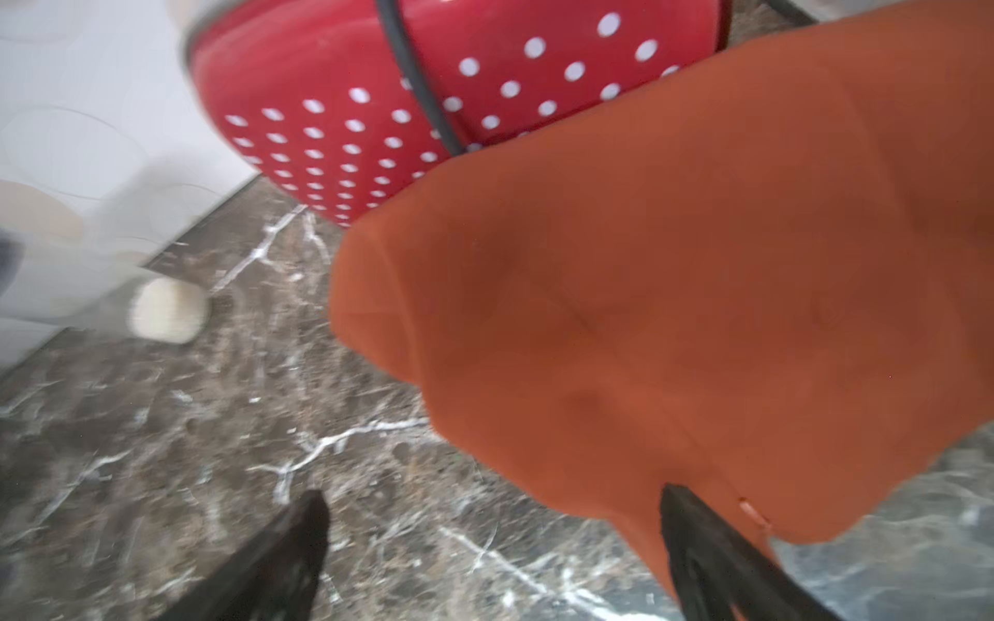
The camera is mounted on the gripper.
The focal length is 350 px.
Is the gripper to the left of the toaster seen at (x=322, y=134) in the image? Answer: no
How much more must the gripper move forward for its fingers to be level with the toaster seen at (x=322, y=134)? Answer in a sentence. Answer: Along the gripper's pointing direction, the toaster seen at (x=322, y=134) lies ahead of the fingertips by 0.119 metres.
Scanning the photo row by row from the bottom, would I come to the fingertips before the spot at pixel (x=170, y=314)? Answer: Yes.
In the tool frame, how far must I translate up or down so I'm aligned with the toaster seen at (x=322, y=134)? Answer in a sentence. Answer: The up/down move of the end effector in its own frame that lines it up with the toaster seen at (x=322, y=134) is 0.083 metres up.
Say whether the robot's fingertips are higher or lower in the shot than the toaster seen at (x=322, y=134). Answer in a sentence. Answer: In the shot, the robot's fingertips appear lower than the toaster seen at (x=322, y=134).
